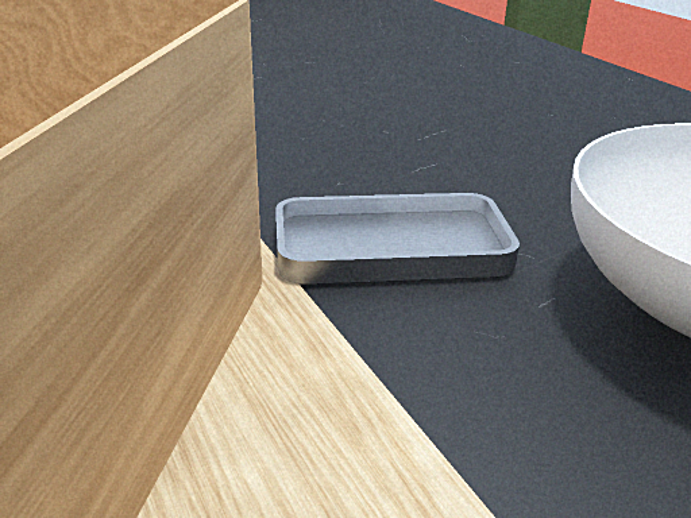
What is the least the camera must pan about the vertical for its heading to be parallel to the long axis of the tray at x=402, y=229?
83°
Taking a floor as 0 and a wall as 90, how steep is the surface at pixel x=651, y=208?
42°
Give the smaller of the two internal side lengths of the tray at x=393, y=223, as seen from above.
52 millimetres
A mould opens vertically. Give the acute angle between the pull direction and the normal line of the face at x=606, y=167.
73°
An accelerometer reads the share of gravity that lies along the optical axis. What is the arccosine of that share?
59°
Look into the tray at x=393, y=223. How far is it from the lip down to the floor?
8 millimetres
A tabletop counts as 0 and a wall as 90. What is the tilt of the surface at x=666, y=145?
81°
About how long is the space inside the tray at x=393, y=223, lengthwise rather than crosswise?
97 millimetres
